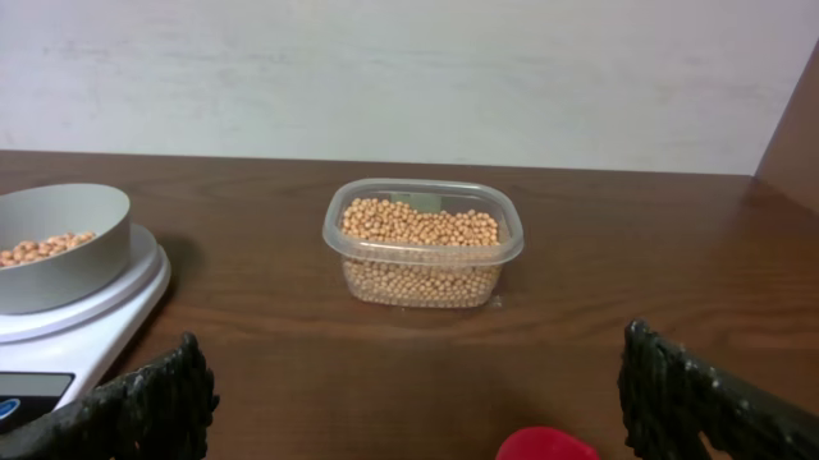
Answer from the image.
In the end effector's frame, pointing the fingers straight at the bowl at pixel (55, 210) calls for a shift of 28.6 cm left and 5.4 cm down.
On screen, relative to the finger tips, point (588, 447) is lower.
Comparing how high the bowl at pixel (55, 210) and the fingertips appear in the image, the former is higher.
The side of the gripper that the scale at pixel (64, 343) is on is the left.
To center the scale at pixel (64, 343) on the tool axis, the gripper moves 22.9 cm left and 11.3 cm down.
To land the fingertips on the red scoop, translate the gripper 7.3 cm right, 12.3 cm down and 8.4 cm forward.
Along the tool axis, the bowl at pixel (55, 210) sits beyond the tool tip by 23.6 cm.
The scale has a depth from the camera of 27.5 cm.
